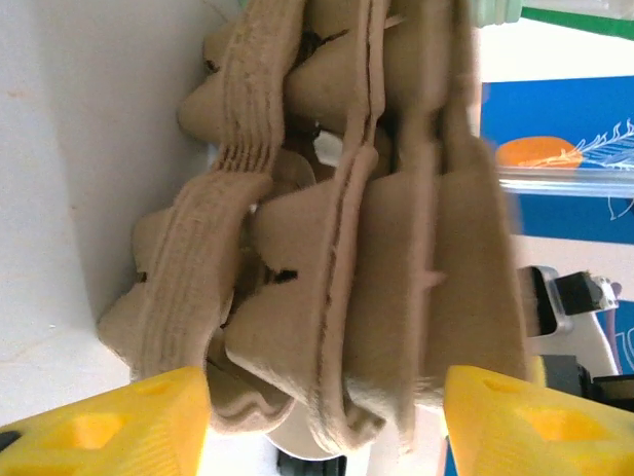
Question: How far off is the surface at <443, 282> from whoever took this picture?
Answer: 11.6 centimetres

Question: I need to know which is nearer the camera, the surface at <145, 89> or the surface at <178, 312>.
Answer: The surface at <178, 312>

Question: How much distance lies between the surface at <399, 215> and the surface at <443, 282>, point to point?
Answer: 2.3 centimetres

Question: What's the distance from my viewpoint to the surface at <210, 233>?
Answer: 13.7 centimetres

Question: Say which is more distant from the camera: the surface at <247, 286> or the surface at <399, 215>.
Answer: The surface at <247, 286>

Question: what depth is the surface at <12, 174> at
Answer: 13.3 centimetres

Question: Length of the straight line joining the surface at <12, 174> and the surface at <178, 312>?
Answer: 7.2 centimetres

